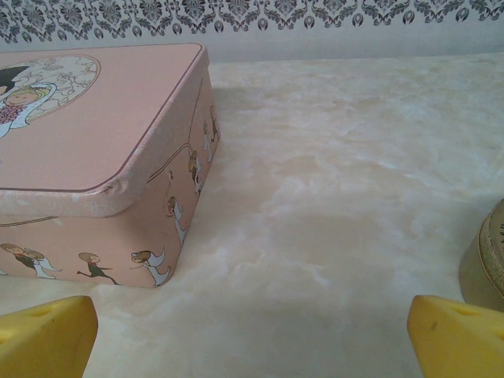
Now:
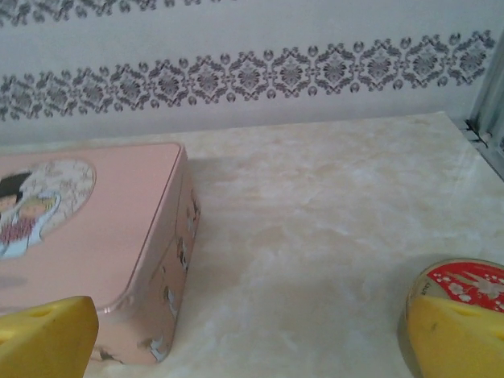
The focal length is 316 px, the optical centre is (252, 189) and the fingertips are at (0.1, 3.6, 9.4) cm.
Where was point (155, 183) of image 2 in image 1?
[169, 76]
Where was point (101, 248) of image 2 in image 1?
[95, 133]
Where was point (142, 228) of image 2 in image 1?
[147, 115]
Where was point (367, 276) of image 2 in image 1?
[419, 213]
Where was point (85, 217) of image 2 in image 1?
[81, 104]
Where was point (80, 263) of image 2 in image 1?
[67, 146]
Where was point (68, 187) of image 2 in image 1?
[67, 79]
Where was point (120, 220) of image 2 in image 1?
[121, 108]
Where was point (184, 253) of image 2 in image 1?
[198, 172]
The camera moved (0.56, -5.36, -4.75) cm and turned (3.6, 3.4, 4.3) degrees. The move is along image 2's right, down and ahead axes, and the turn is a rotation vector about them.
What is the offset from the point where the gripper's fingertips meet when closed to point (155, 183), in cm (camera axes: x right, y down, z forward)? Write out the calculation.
Match in image 1: (169, 76)
Lens distortion: small
With the camera's turn undone = (169, 76) rotated by (-3.6, -3.4, -4.3) degrees = (143, 103)
Parallax in y = 103 - 183 = -80 px
Pixels from centre = 103 - 189 = -86 px
Depth = (focal length · move down - pixels from centre · move ahead) / parallax = (316 · (-5.36) - (-86) · (-4.75)) / (-80) = (-1693.76 - 408.5) / (-80) = -2102.26 / (-80) = 26.3 cm
Right of the camera = (x - centre x) · depth / focal length = (155 - 252) · 26.3 / 316 = -8.1 cm
Down from the camera = (y - centre y) · depth / focal length = (183 - 189) · 26.3 / 316 = -0.5 cm
From the fingertips = (right, down, depth) - fingertips = (-8.1, -0.5, 26.3) - (0.1, 3.6, 9.4) = (-8.2, -4.1, 16.9) cm
Between the fingers? no
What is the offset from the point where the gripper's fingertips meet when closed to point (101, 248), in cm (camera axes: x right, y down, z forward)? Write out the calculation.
Match in image 1: (95, 133)
Lens distortion: small
With the camera's turn undone = (95, 133) rotated by (-3.6, -3.4, -4.3) degrees = (69, 165)
Parallax in y = 165 - 248 = -83 px
Pixels from centre = 165 - 189 = -24 px
Depth = (focal length · move down - pixels from centre · move ahead) / parallax = (316 · (-5.36) - (-24) · (-4.75)) / (-83) = (-1693.76 - 114) / (-83) = -1807.76 / (-83) = 21.8 cm
Right of the camera = (x - centre x) · depth / focal length = (101 - 252) · 21.8 / 316 = -10.4 cm
Down from the camera = (y - centre y) · depth / focal length = (248 - 189) · 21.8 / 316 = 4.1 cm
From the fingertips = (right, down, depth) - fingertips = (-10.4, 4.1, 21.8) - (0.1, 3.6, 9.4) = (-10.5, 0.5, 12.4) cm
Between the fingers? no
